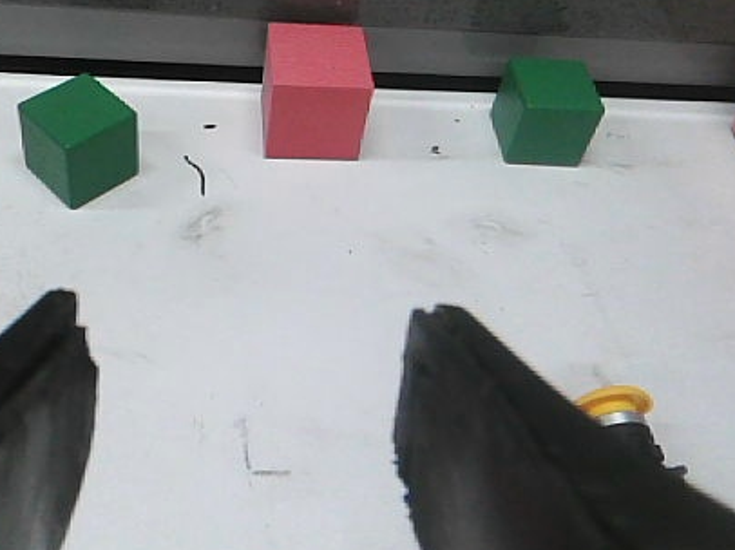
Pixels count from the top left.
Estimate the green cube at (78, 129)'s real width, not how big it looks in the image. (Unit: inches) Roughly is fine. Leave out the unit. 3
